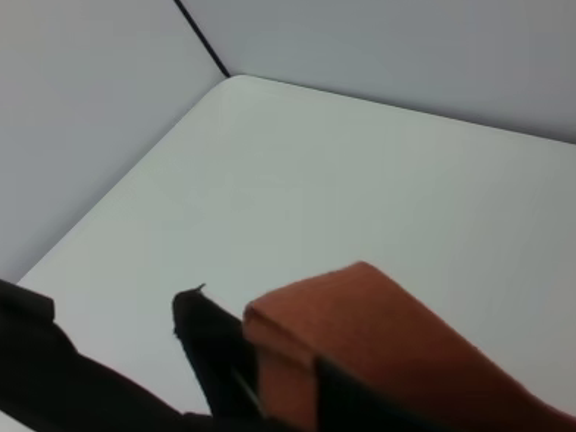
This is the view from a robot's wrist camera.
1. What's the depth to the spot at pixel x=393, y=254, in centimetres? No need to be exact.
51 cm
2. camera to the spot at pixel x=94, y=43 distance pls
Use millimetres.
695 mm
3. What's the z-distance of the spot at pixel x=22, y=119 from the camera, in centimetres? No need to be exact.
68 cm
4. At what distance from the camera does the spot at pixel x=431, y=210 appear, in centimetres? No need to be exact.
52 cm
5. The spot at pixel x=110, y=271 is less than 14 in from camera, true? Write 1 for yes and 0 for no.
0
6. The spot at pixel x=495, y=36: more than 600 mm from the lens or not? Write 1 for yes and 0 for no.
0
